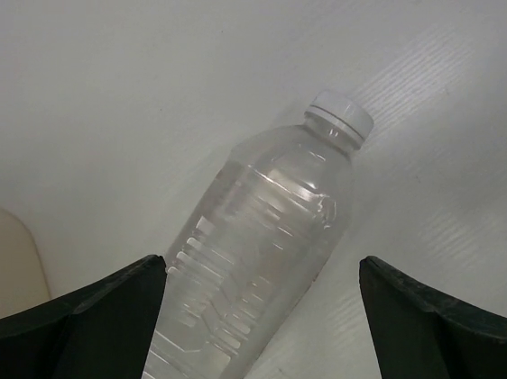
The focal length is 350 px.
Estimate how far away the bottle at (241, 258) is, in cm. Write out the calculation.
Real size ≈ 8.4 cm
Edges: (186, 222), (300, 297)
Apparent size = √((300 − 186)² + (297 − 222)²) = 136 px
Depth = focal length × real size ÷ apparent size = 350 × 8.4 ÷ 136 = 21.6 cm
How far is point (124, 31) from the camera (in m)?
0.280
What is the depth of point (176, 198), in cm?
28.2
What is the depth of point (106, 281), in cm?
10.9
